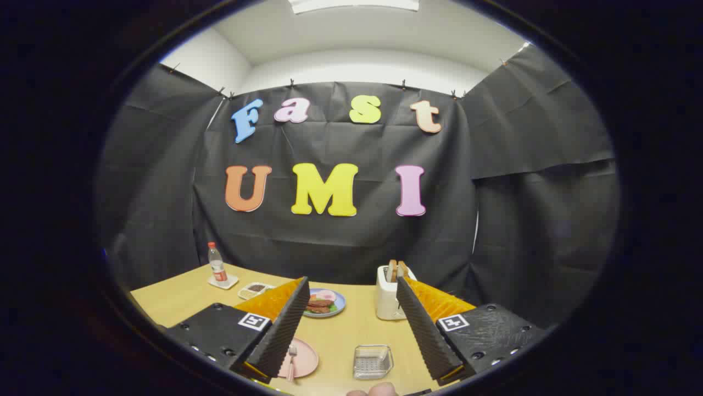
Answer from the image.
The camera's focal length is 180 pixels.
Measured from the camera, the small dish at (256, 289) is 546 millimetres away.
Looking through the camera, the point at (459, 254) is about 834 millimetres away.
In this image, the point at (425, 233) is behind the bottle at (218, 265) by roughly 386 millimetres.
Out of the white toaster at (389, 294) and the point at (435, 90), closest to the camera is the white toaster at (389, 294).
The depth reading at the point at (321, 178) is 913 millimetres.
